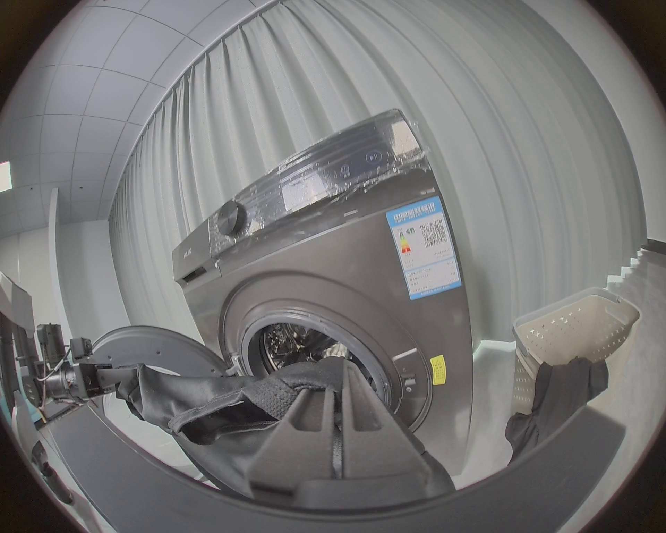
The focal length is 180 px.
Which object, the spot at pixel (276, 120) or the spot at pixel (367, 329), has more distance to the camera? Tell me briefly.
That would be the spot at pixel (276, 120).

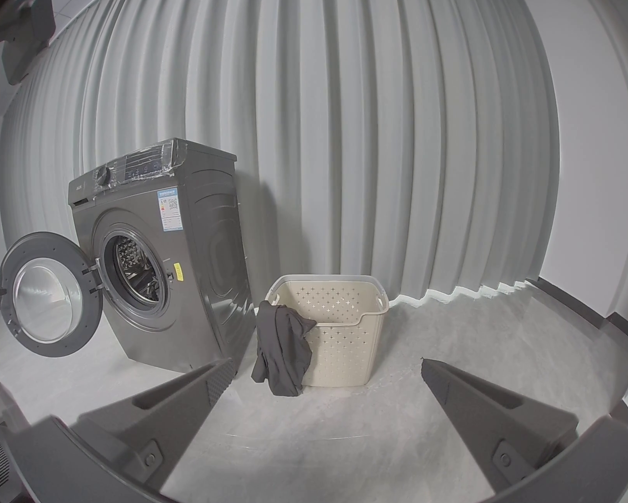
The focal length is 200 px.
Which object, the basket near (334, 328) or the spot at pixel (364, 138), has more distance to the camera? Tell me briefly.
That would be the spot at pixel (364, 138).

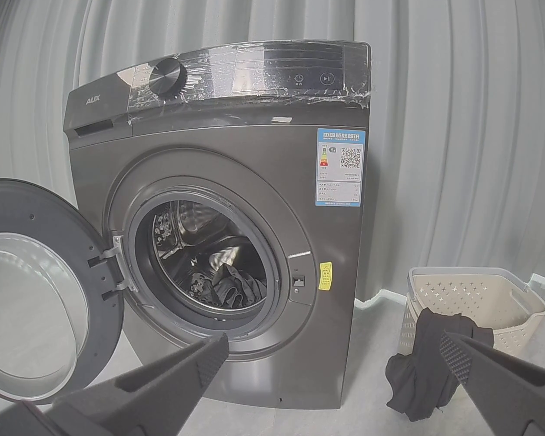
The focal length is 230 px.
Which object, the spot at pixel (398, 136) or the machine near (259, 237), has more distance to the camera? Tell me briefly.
That would be the spot at pixel (398, 136).

